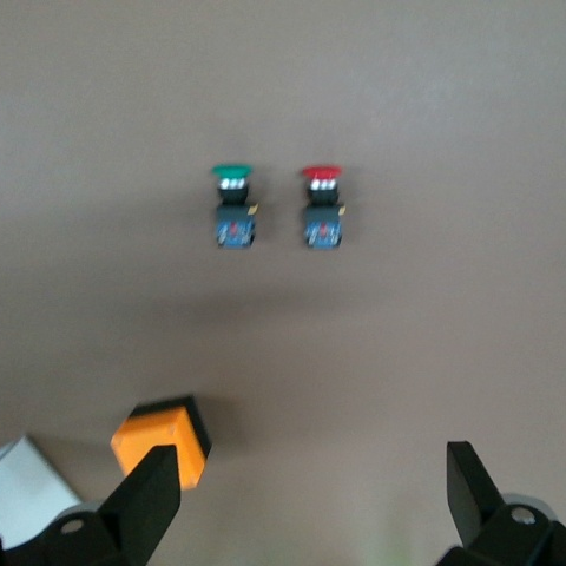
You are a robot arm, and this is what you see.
How far does the orange box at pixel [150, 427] sit to either side of the jaws? Answer: Left 19.1 centimetres.
I need the approach-axis distance from the fingertips to the orange box. Answer: About 30.6 centimetres.
